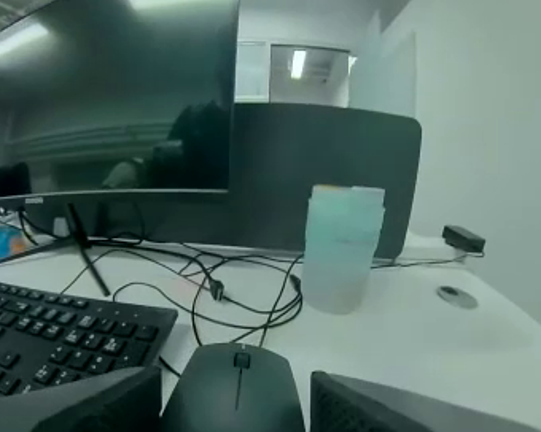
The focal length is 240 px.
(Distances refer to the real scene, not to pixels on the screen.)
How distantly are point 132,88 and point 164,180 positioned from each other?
14.3 cm

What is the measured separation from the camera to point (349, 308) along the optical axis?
0.271m

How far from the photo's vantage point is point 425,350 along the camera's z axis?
0.711 ft

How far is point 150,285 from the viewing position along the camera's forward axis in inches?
11.69

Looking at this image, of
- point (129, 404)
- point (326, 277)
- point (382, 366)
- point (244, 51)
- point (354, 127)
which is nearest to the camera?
point (129, 404)

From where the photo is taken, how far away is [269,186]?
1.287 feet

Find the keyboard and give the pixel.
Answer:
(24, 321)

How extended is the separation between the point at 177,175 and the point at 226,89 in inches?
5.00

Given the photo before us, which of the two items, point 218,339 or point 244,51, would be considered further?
point 244,51

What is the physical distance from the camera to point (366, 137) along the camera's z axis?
383mm

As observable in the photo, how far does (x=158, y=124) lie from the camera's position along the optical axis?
292mm

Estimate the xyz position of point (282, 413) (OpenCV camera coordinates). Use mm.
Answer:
(7, 78, 78)

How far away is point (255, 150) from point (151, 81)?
0.591 ft

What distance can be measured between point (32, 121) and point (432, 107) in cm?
229.8

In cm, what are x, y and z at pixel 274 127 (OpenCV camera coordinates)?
(0.8, -13.8, 37.4)

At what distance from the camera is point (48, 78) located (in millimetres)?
272

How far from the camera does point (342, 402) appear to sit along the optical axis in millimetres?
69

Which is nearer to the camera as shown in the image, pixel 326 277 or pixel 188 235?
pixel 326 277
